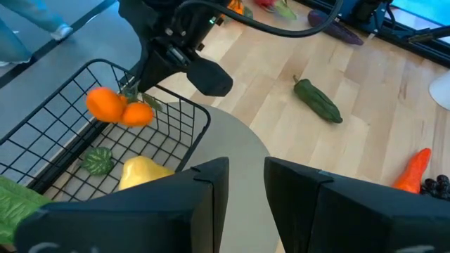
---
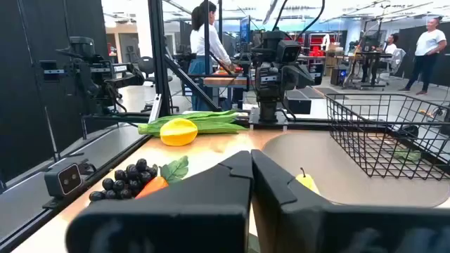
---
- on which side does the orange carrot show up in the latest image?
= left
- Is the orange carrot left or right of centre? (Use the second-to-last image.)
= right
